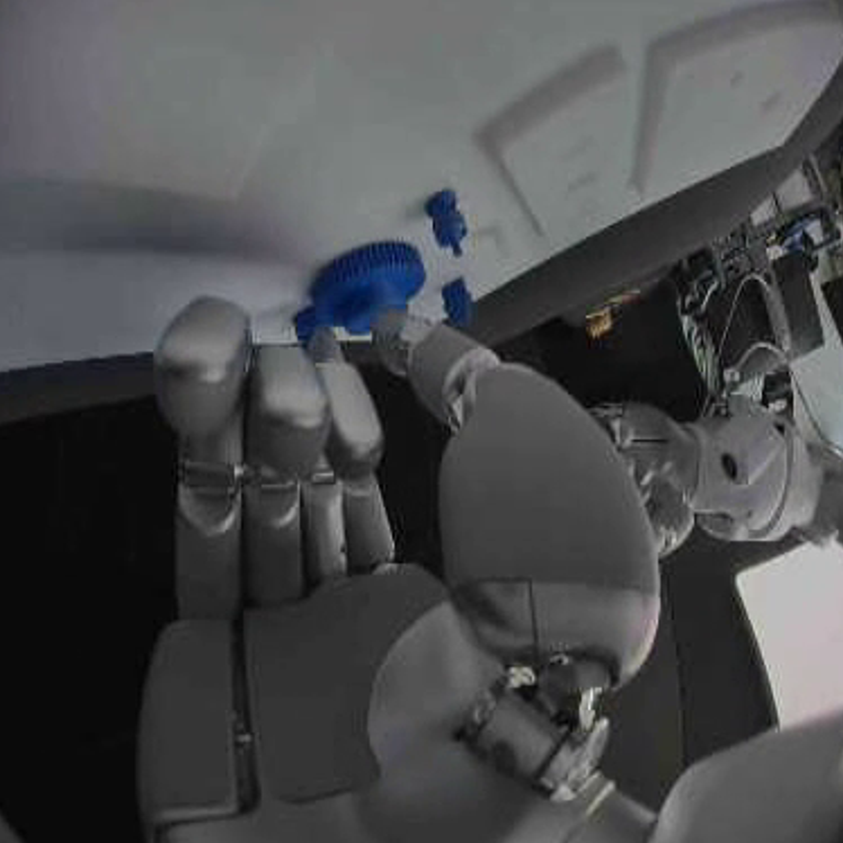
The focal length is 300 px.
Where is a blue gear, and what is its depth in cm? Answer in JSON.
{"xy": [361, 282], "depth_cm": 13.2}
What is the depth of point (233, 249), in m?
0.095
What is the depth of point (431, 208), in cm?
11.1
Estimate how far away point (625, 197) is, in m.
0.140
